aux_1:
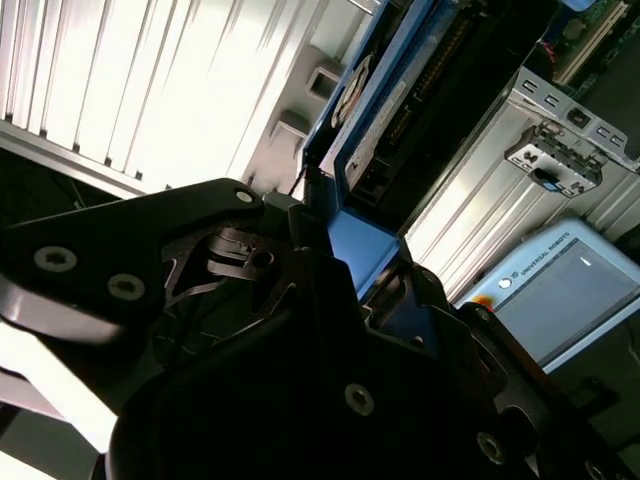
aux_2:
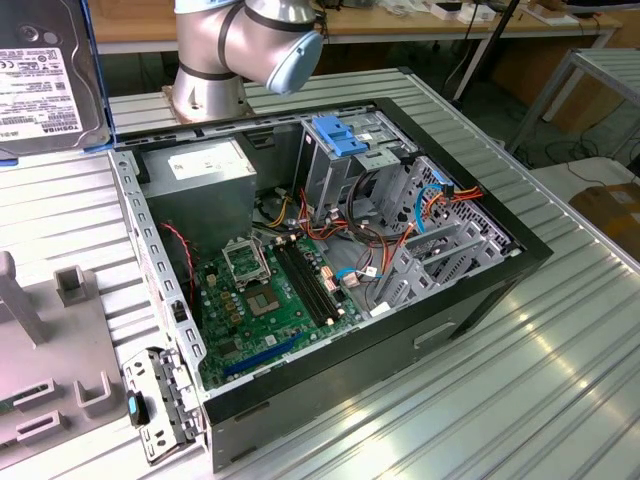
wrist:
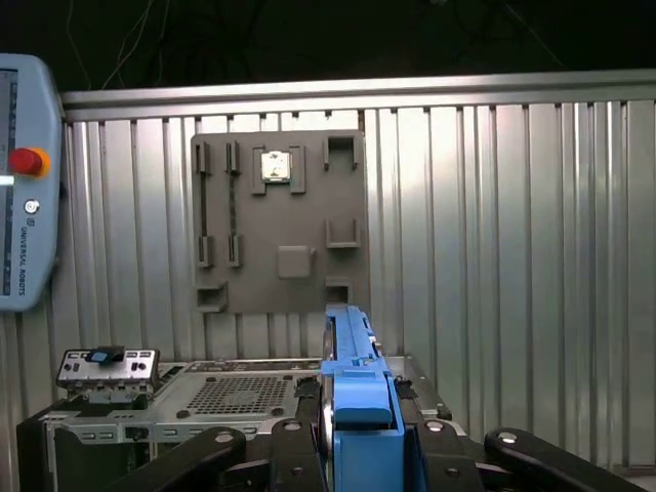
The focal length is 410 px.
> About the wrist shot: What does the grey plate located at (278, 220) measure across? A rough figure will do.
Around 0.21 m.
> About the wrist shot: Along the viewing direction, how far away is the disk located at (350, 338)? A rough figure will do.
Around 0.19 m.
